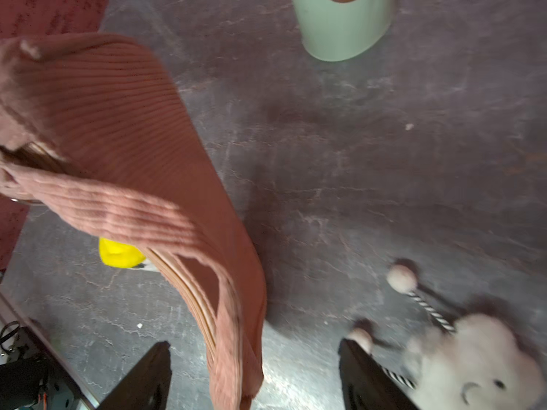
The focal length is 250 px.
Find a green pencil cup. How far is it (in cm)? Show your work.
Location: (342, 26)
Endpoints: (300, 30), (386, 30)
Span in the image = 386 - 300 = 86 px
True span ~ 9.3 cm
Depth = focal length * true span / span in the image = 250 * 9.3 / 86 = 27.0 cm
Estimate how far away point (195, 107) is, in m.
0.381
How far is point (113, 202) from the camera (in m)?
0.098
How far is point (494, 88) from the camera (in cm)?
22.4
